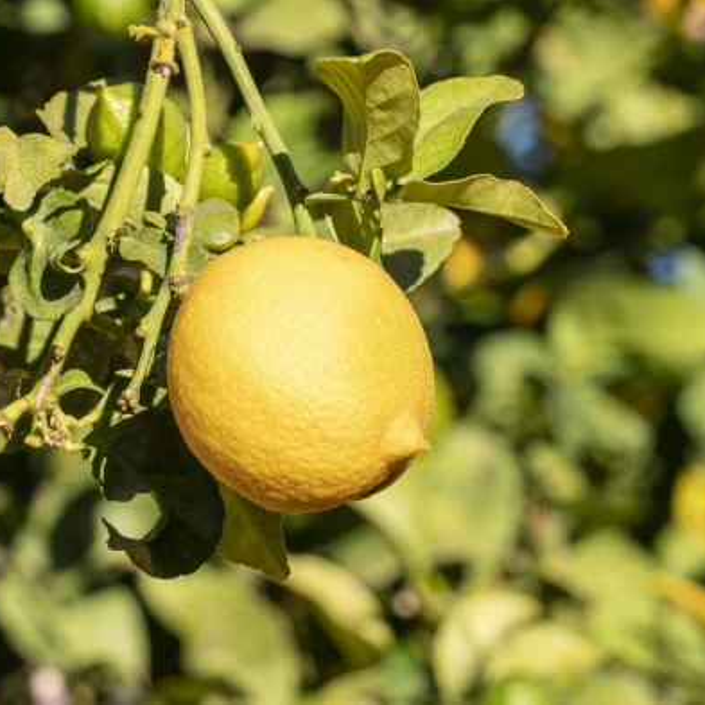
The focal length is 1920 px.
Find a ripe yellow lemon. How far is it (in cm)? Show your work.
Location: (300, 374)
Opposite edges: (225, 255), (375, 488)
Apparent size = sqrt((375 - 225)**2 + (488 - 255)**2) = 277 px
True size ~ 6.9 cm
Distance from the camera = focal length * true size / apparent size = 1920 * 6.9 / 277 = 47.8 cm
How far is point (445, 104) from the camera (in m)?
0.511
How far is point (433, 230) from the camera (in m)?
0.575
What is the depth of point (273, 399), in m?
0.473
